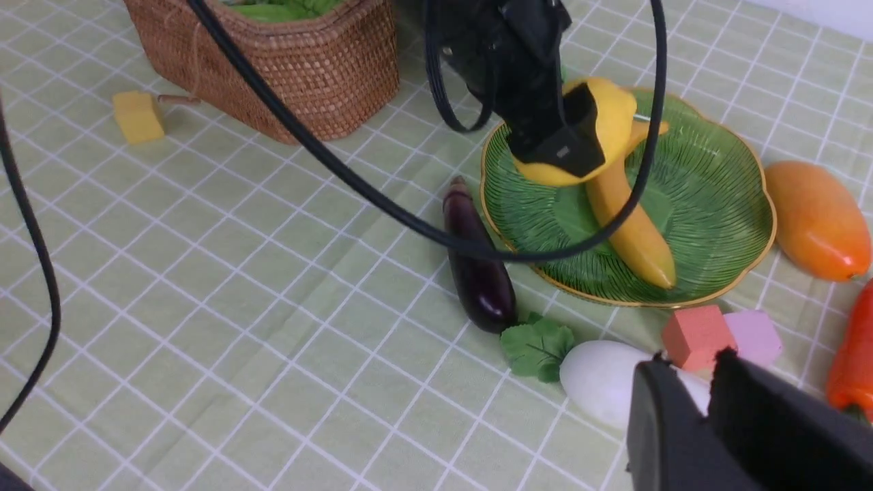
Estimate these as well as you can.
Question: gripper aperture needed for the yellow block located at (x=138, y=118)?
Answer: ~4.0 cm

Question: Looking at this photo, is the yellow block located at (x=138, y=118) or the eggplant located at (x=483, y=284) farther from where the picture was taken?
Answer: the yellow block

